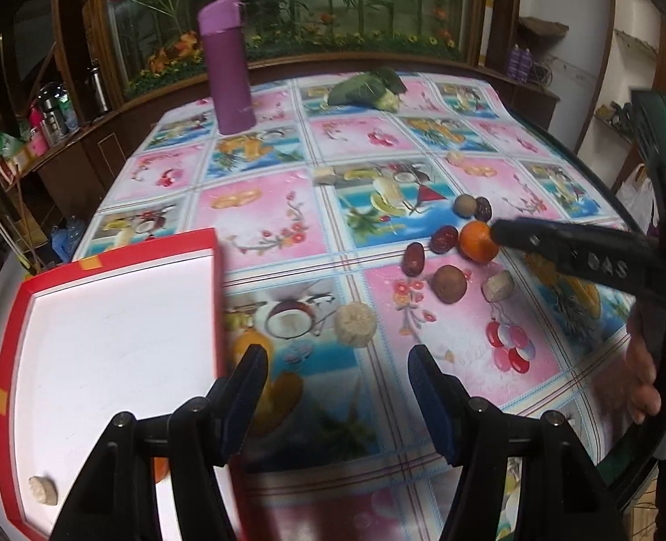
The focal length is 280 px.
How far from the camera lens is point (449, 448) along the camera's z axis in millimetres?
63

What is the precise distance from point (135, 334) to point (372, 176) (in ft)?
0.89

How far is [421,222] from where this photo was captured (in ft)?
0.80

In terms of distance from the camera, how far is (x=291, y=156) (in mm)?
321

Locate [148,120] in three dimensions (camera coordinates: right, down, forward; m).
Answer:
(-0.896, -0.729, 0.986)

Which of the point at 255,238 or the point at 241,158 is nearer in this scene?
the point at 255,238

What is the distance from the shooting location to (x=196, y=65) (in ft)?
2.94

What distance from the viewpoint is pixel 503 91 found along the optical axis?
103.1cm

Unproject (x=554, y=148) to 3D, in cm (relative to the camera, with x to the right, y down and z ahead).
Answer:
(44.8, -25.3, 39.3)

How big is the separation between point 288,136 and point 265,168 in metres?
0.09

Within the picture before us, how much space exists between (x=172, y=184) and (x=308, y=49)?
113.4 cm

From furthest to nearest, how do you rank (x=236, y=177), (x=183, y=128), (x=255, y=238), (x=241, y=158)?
(x=183, y=128), (x=241, y=158), (x=236, y=177), (x=255, y=238)

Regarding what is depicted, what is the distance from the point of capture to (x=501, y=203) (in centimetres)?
26.4

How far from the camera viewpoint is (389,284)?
0.20 m

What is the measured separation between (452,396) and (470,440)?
0.02 m

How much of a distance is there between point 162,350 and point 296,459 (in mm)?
116

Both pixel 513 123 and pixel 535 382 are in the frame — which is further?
pixel 513 123

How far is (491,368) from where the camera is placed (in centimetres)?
15.6

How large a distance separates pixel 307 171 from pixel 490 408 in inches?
11.14

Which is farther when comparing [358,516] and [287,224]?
[287,224]

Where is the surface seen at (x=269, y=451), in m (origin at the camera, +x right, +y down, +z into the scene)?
(-0.037, 0.103, 0.131)

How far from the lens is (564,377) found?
14.2 cm

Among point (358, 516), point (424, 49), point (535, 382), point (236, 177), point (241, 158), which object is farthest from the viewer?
point (424, 49)
